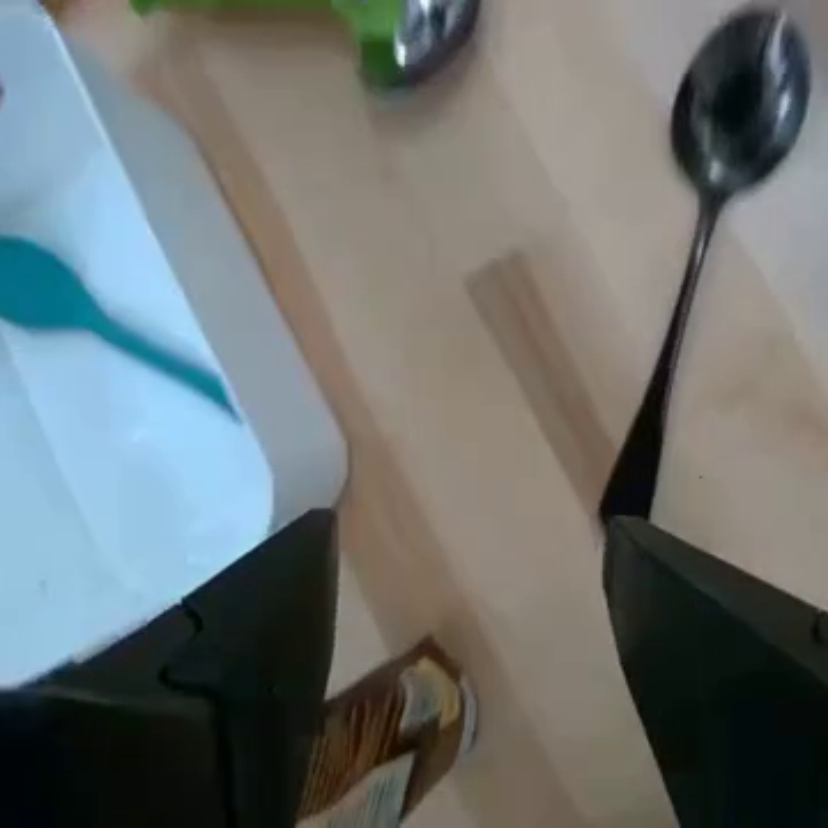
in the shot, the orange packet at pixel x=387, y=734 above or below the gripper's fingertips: Below
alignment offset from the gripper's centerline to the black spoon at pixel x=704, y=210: Right by 0.09 meters, then up by 0.03 meters
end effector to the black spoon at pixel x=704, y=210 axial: 0.16 meters
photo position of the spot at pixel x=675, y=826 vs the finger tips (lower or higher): Lower
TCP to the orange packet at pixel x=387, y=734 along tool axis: 0.08 meters
